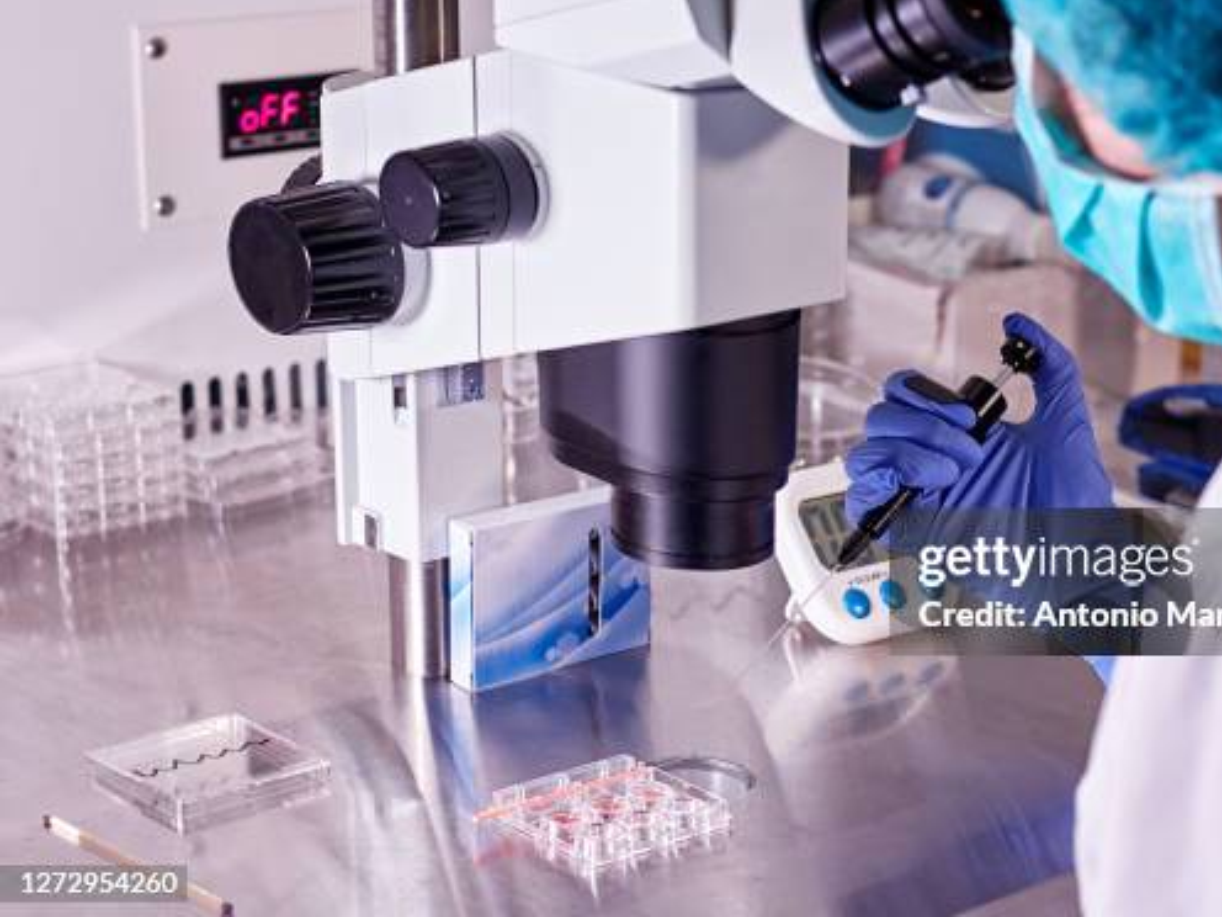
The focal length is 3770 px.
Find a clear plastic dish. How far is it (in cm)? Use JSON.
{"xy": [609, 814], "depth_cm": 146.5}
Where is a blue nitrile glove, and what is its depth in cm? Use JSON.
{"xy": [1001, 457], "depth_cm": 158.8}
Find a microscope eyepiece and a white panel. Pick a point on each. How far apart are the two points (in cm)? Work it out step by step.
Microscope eyepiece: at (915, 25), depth ≈ 125.3 cm
White panel: at (200, 80), depth ≈ 175.0 cm
Difference across the image ≈ 31.2 cm
Depth difference = 175.0 − 125.3 = 49.7 cm
Straight-line distance = √(difference across the image² + depth difference²) = √(31.2² + 49.7²) = 58.7 cm
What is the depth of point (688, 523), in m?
1.449
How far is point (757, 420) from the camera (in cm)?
143.0
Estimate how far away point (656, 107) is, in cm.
134.0
